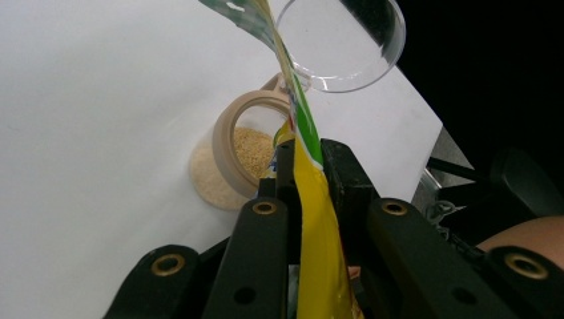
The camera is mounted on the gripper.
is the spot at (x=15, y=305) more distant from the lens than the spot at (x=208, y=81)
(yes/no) No.
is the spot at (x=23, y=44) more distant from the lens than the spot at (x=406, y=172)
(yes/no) No.
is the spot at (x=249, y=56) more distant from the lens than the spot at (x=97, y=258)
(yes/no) Yes.
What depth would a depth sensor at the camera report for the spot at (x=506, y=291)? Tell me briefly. About 2.3 in.
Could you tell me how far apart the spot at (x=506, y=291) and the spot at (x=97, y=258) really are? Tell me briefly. They're about 9.6 in apart.
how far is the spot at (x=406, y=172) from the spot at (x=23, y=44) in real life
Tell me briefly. ~16.8 in
